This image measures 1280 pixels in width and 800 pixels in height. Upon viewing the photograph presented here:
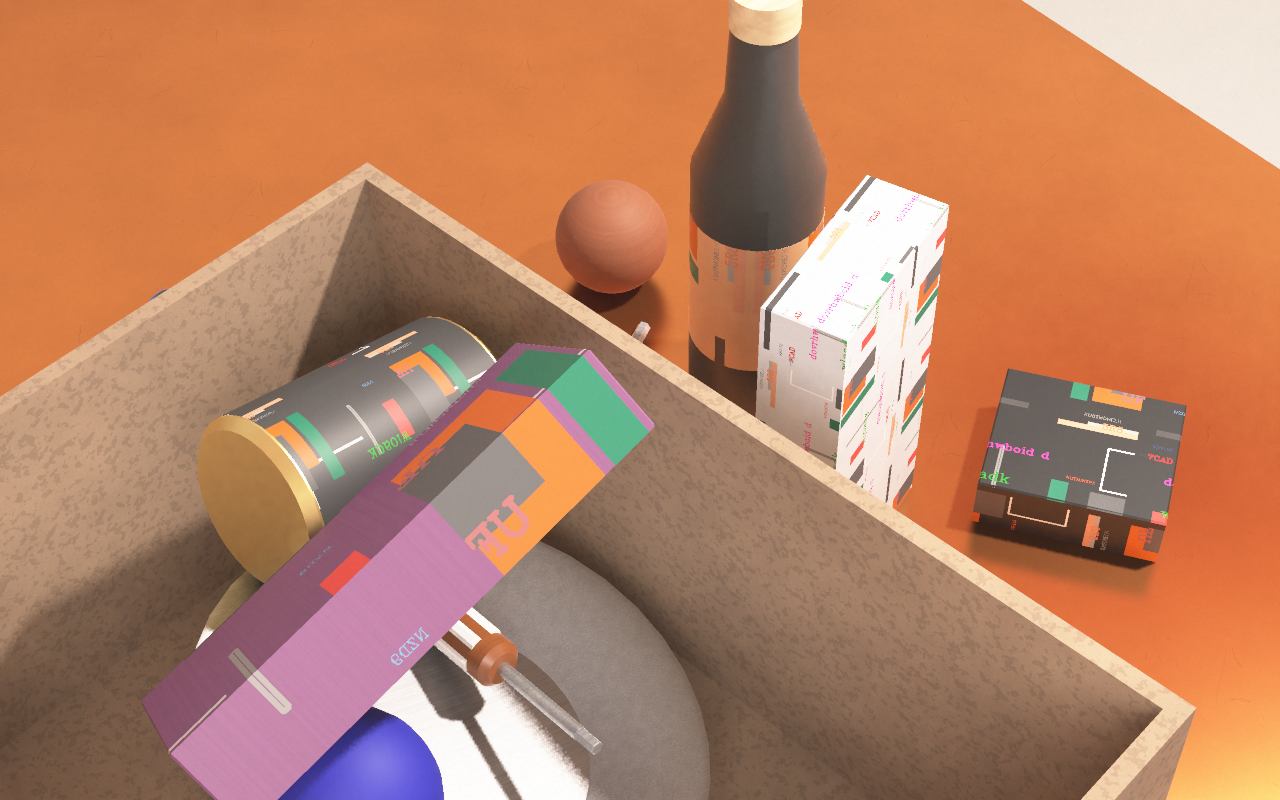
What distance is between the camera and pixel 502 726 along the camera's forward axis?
789 mm

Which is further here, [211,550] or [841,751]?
[211,550]

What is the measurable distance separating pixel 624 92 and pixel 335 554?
1.714 ft

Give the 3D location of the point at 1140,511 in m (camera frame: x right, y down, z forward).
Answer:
(0.221, 0.049, 0.886)

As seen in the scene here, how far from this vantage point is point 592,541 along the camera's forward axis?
0.86m

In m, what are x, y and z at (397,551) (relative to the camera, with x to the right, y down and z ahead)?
(-0.077, 0.048, 0.641)

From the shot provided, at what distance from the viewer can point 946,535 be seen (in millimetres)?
913

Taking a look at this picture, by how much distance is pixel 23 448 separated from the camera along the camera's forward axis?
757mm

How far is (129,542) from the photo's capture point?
831 mm

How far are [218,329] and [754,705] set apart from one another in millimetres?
270

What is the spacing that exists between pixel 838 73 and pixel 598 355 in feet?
1.41

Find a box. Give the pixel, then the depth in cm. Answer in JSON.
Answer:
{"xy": [1080, 464], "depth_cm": 90.5}

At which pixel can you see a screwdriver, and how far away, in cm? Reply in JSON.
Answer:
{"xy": [498, 666], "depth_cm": 77.3}

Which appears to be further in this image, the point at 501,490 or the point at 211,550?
the point at 211,550

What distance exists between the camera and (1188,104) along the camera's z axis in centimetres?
217.6

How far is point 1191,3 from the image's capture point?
230.1cm

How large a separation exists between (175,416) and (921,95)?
50.3cm

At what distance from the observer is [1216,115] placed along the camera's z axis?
2162 millimetres

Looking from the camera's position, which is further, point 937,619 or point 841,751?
point 841,751
